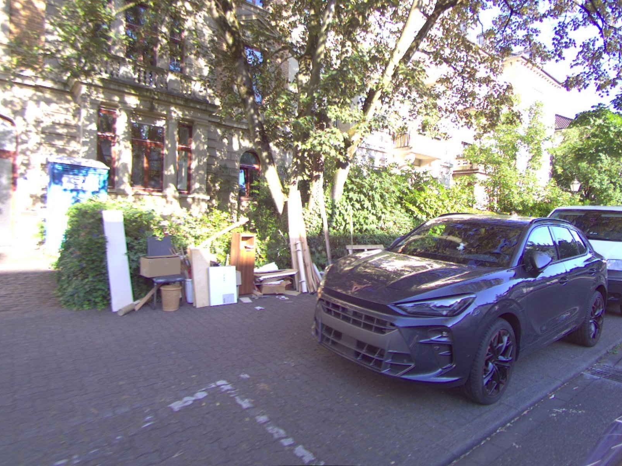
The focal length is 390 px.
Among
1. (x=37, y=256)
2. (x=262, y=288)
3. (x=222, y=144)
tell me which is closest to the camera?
(x=262, y=288)

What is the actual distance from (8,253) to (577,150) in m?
15.8

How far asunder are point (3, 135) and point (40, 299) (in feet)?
25.7

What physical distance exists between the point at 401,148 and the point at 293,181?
477 inches

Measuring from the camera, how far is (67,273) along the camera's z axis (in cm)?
612

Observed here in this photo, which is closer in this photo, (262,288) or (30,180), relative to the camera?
(262,288)

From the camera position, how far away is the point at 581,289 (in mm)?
4349

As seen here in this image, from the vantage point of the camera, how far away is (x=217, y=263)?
6201mm

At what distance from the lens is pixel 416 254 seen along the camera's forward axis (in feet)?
12.9

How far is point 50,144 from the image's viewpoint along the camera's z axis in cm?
1127

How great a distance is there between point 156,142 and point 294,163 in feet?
22.7

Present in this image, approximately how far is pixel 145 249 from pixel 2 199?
8049 mm

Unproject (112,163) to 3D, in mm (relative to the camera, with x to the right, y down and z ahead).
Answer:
(-5908, -2005, 11622)

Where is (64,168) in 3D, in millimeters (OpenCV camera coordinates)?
(-5640, -1430, 8927)

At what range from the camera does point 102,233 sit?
5.91 m

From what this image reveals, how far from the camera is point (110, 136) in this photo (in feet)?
37.8

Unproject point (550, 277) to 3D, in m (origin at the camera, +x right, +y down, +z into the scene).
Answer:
(2.42, 0.43, 3.86)

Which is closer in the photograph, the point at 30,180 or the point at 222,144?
the point at 30,180

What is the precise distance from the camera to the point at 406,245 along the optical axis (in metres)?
4.81

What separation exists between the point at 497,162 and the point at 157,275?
1647 cm

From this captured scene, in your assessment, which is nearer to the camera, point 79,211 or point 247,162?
point 79,211

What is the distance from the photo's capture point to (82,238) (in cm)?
557

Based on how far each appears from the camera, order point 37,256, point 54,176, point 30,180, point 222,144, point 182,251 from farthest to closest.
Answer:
point 222,144, point 30,180, point 37,256, point 54,176, point 182,251
